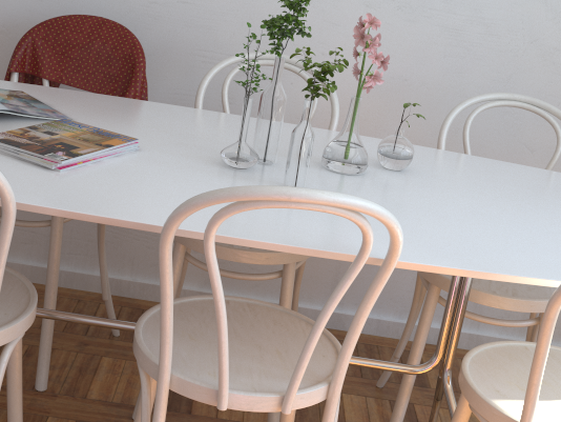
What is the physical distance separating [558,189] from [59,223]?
124 cm

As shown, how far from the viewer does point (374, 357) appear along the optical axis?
9.82 ft

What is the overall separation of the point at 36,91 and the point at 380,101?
3.62 ft

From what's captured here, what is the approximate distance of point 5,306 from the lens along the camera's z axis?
5.77ft

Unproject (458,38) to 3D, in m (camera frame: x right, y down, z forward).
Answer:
(0.55, -0.53, 2.86)

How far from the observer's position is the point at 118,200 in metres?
1.64

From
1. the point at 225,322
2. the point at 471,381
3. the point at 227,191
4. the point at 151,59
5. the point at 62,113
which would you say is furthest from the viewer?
the point at 151,59

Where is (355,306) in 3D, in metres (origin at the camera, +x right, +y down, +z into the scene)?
(0.25, 0.32, 3.13)

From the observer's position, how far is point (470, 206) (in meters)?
1.97

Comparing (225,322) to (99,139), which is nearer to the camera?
(225,322)

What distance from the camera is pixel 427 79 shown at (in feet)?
9.50

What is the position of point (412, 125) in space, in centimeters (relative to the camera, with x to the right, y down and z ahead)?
(42, -27, 294)

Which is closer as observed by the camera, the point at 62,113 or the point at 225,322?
the point at 225,322

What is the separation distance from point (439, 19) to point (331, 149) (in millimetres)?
985

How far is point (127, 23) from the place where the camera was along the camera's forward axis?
9.32ft

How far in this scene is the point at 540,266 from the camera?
1.67 metres

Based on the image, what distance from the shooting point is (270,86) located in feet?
6.46

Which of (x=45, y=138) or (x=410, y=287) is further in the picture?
(x=410, y=287)

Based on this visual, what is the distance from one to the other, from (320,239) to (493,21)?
1493 millimetres

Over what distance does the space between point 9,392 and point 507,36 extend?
5.92 ft

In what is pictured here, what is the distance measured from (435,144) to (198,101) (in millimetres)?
844

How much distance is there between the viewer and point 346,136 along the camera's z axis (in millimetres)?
2045

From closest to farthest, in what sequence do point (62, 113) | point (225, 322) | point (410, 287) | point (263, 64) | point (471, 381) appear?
point (225, 322)
point (471, 381)
point (62, 113)
point (263, 64)
point (410, 287)
